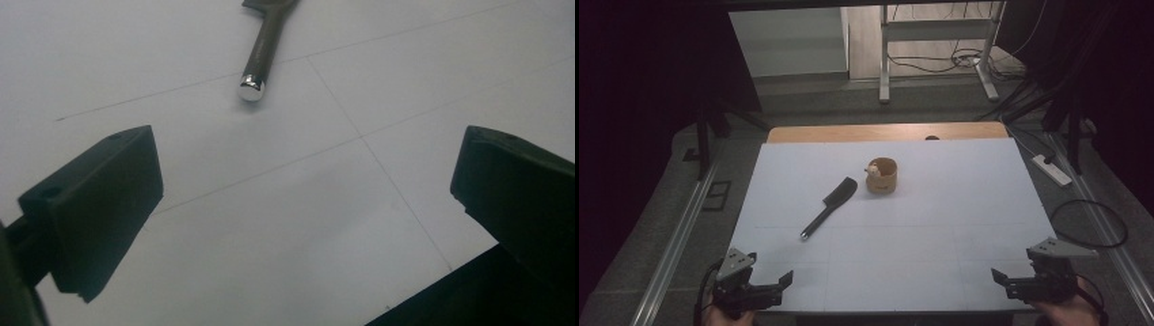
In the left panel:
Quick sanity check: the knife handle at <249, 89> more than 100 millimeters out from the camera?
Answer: yep
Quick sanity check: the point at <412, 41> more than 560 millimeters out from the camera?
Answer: nope
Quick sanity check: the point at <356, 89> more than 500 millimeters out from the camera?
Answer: nope
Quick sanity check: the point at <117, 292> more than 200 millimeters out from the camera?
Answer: nope
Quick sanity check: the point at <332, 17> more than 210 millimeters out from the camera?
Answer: yep
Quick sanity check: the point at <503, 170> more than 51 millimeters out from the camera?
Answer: yep
